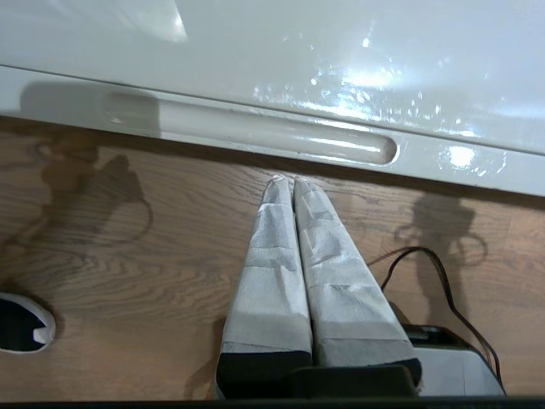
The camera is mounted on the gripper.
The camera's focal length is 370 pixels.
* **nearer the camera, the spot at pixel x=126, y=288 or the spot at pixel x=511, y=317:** The spot at pixel x=126, y=288.
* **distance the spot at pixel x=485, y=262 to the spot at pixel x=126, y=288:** 81.1 centimeters.
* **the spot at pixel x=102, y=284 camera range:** 75.2 centimeters.
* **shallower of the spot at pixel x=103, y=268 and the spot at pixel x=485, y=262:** The spot at pixel x=103, y=268.
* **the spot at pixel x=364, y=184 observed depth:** 79.8 centimeters.
